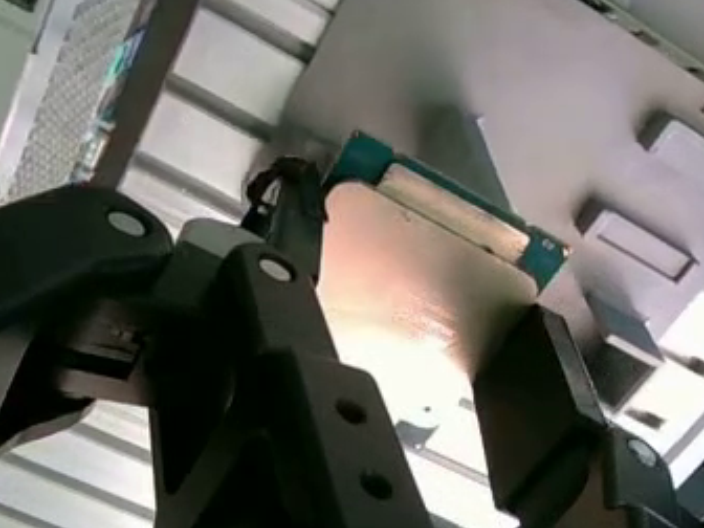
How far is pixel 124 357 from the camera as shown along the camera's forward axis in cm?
10.8

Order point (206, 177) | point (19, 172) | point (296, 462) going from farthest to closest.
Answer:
point (206, 177)
point (19, 172)
point (296, 462)

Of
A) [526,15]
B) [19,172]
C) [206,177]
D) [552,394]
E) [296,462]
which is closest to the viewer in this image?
[296,462]

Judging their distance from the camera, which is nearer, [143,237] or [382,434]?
[382,434]

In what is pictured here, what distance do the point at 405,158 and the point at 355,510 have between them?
0.083 m

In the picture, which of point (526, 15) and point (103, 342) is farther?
point (526, 15)

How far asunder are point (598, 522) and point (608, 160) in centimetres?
29.5

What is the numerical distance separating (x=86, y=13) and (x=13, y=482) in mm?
327

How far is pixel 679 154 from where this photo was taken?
1.195ft

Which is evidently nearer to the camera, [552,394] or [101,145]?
[552,394]

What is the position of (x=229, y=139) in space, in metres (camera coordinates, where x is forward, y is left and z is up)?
(0.382, 0.055, 0.056)

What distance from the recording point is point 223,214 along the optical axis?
0.397 metres

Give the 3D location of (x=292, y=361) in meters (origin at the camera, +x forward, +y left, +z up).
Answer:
(0.092, 0.007, -0.011)

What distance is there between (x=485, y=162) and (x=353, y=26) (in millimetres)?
91

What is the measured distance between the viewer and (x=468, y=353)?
159 mm

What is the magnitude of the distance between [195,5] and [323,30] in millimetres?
54

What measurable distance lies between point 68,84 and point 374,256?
144mm

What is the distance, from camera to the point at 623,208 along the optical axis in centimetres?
38.6

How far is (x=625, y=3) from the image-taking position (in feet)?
1.075

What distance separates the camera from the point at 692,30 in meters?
0.353

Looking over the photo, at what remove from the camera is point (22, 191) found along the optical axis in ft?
0.841

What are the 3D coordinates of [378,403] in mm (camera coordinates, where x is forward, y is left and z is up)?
(93, -3, -16)

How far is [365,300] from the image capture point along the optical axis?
6.06 inches
